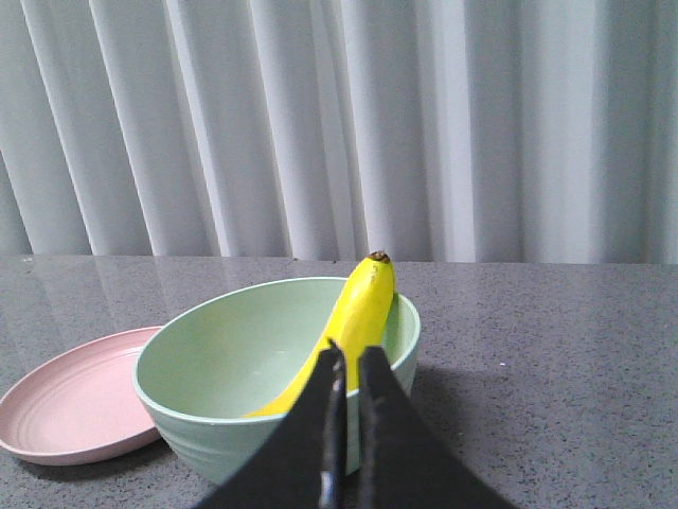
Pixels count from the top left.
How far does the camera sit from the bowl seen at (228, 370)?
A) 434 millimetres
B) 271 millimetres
A
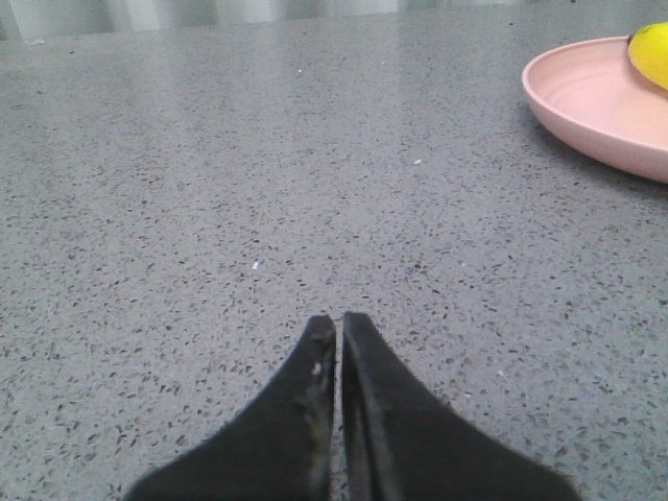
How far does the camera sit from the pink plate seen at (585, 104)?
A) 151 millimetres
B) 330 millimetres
B
